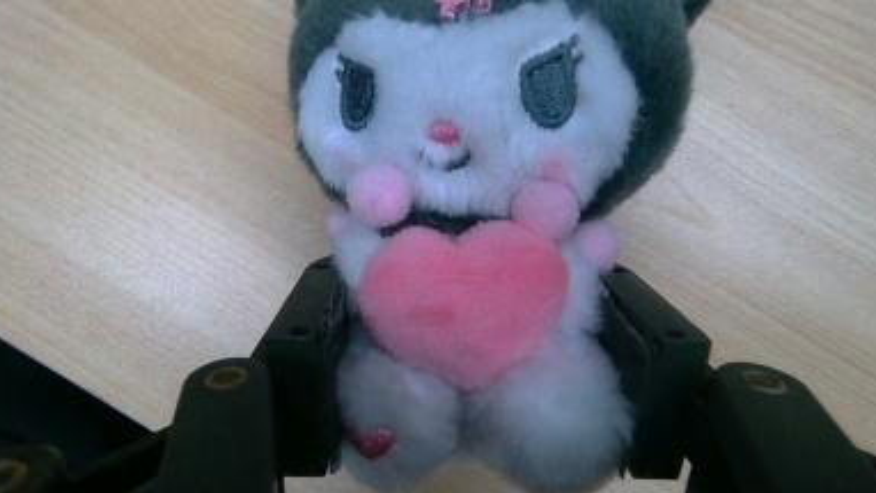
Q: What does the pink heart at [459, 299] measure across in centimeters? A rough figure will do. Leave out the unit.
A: 3
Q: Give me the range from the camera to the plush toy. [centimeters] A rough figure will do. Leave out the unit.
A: 7
